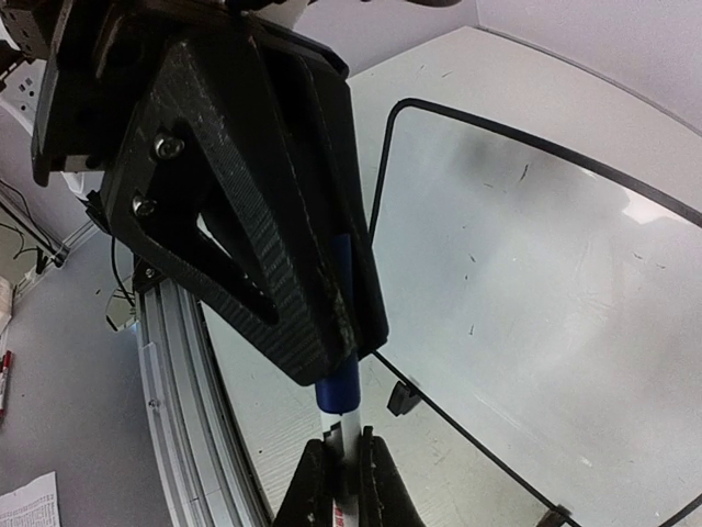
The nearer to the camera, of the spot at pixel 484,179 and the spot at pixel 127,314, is the spot at pixel 484,179.
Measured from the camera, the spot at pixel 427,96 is 57 centimeters away.
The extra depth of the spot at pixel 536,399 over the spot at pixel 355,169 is 11 centimeters.
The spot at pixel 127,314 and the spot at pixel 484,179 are 50 centimeters apart.
